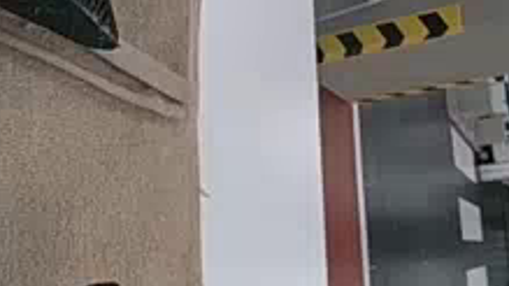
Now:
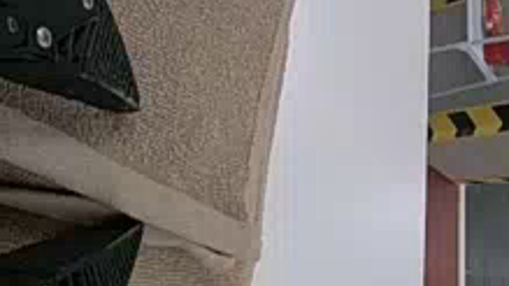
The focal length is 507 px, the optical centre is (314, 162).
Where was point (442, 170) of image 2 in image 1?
[334, 90]
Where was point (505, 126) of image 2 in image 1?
[389, 43]
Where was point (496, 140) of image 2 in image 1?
[381, 57]
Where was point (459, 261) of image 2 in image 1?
[356, 175]
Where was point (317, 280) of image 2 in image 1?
[237, 134]
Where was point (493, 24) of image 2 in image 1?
out of view
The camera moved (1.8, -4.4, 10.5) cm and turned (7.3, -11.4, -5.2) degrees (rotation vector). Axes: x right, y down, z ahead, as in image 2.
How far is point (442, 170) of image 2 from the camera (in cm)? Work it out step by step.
In image 1: (334, 90)
Lens distortion: small
Corrected for the turn = (334, 90) rotated by (-7.3, 11.4, 5.2) degrees = (440, 161)
Disparity in y = 161 - 170 = -9 px, too small to triangulate
Depth by eye: about 265.2 cm
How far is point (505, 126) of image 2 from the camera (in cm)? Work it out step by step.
In image 1: (389, 43)
Lens distortion: small
Corrected for the turn = (389, 43) rotated by (-7.3, 11.4, 5.2) degrees = (502, 117)
Disparity in y = 117 - 126 = -9 px, too small to triangulate
Depth by eye: about 204.1 cm
